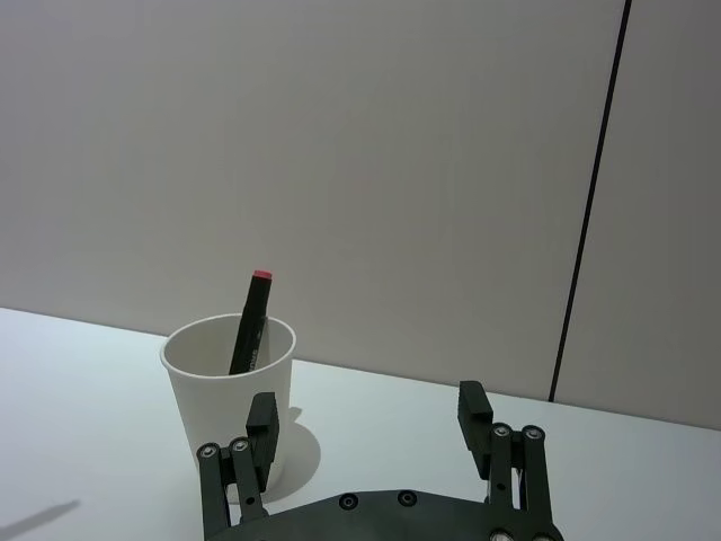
How far into the scene is the point at 45,277, counting from the camera? Answer in centimeters. A rough figure will do.
Answer: 56 cm
how far away is the point at 409,47 from the camera in this shot
Answer in centimeters. A rough figure will do.
Answer: 35 cm
Given the point at 349,179 and the point at 213,415, return the one closer to the camera.
Answer: the point at 213,415
Am I right that the point at 399,484 is closer to the camera than the point at 42,249, or not? (Y/N)
Answer: Y
Estimate how far from the lens the point at 478,29 is. Answer in centimeters. A rough figure will do.
Answer: 33 cm
how far between the point at 478,29 and the point at 213,415
Answer in centimeters. A rough figure will do.
Answer: 33 cm
